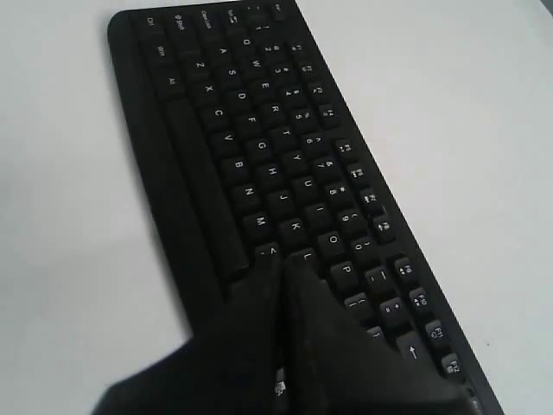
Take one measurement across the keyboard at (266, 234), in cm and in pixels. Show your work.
Real size: about 14.7 cm
Opposite edges: (174, 282), (382, 176)
Size in pixels = sqrt((382 - 174)^2 + (282 - 176)^2) = 233 px
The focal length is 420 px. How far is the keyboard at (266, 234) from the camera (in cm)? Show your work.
Depth = focal length * real size / size in pixels = 420 * 14.7 / 233 = 26.5 cm
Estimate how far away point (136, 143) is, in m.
0.25
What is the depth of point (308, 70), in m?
0.30
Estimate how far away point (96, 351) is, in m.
0.21
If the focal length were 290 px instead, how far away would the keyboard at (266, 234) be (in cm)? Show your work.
Depth = focal length * real size / size in pixels = 290 * 14.7 / 233 = 18.3 cm
